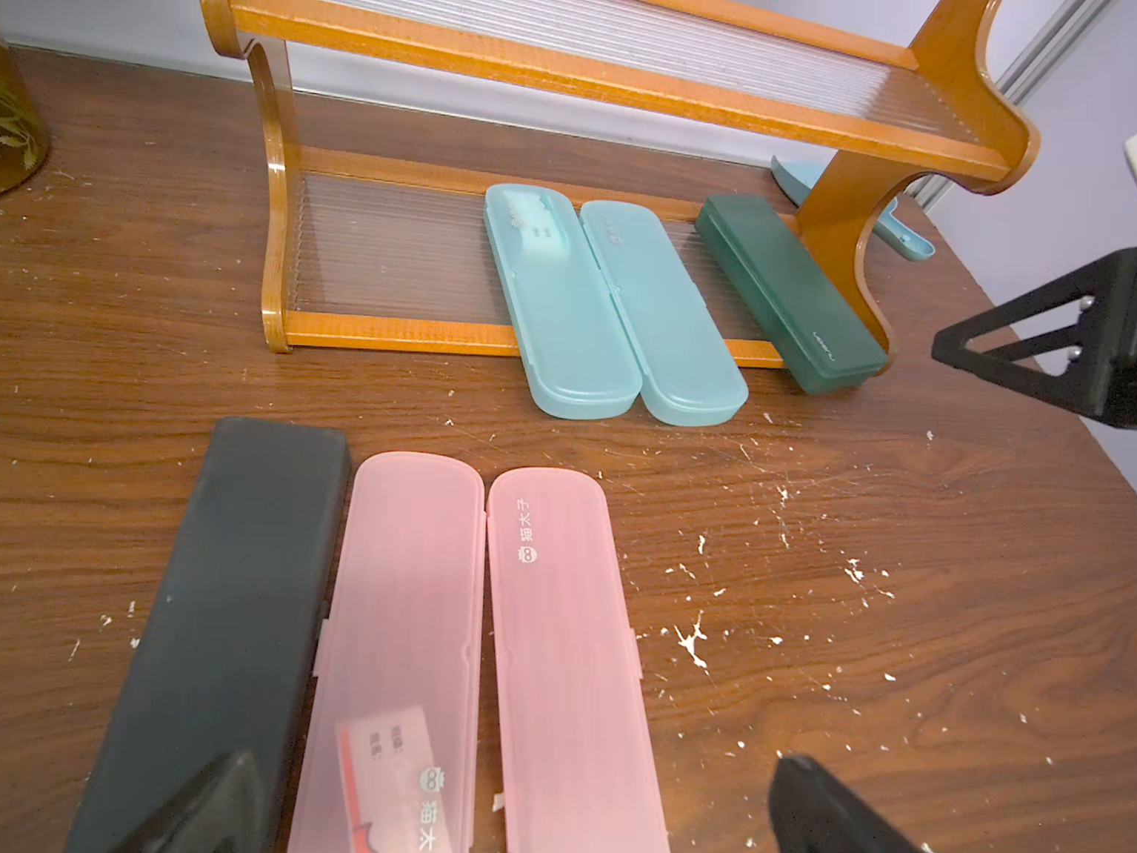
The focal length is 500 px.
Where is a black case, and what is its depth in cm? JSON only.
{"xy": [249, 616], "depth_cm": 22.4}
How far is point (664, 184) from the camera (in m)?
0.54
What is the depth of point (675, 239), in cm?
47.1
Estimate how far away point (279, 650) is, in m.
0.22
